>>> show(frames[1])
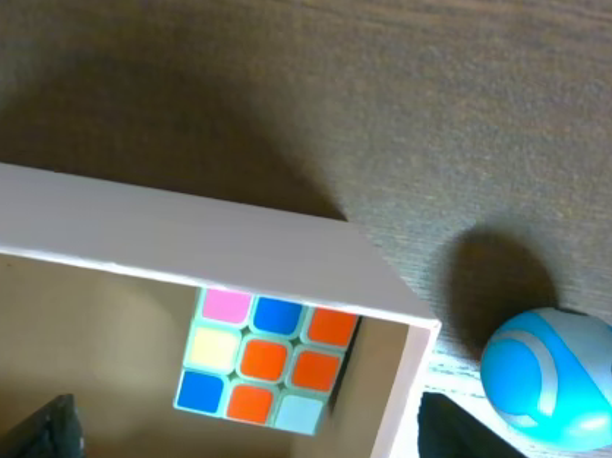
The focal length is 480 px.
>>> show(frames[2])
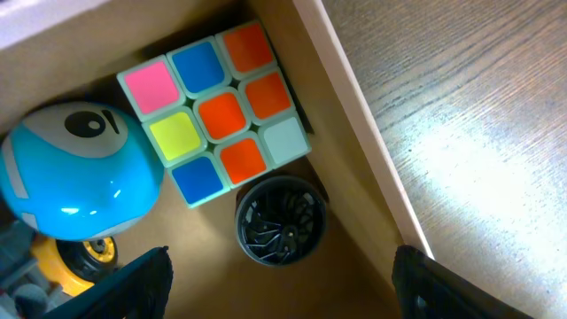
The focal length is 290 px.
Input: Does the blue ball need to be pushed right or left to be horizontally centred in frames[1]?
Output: left
